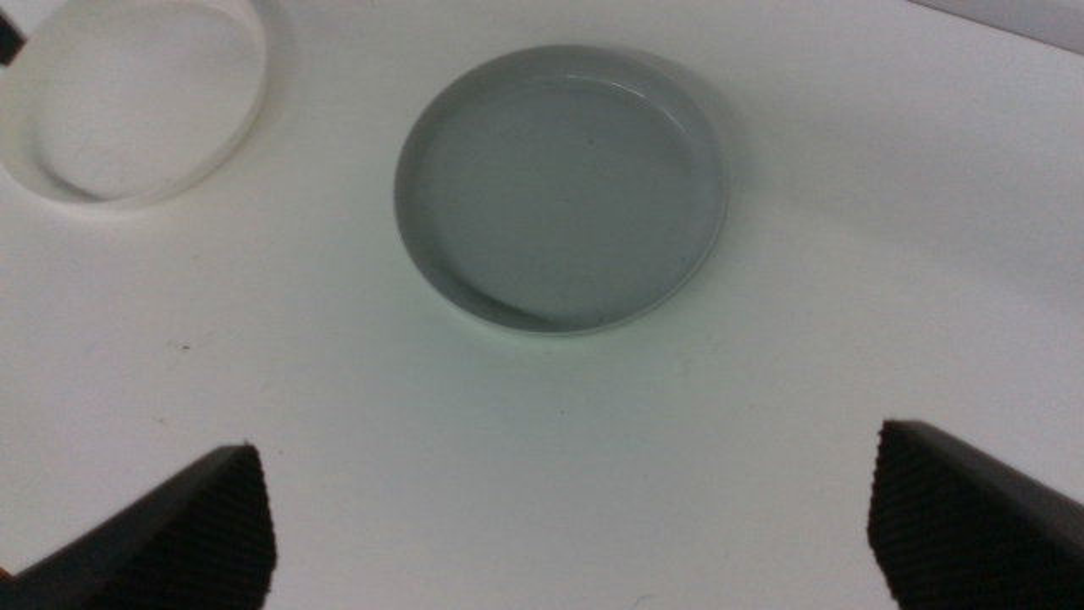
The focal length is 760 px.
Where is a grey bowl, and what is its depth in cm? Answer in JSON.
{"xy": [559, 183], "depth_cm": 44.8}
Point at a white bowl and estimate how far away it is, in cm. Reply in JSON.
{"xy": [126, 94], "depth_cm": 50.4}
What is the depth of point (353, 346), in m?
0.42
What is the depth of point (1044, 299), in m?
0.40
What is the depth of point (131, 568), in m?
0.09
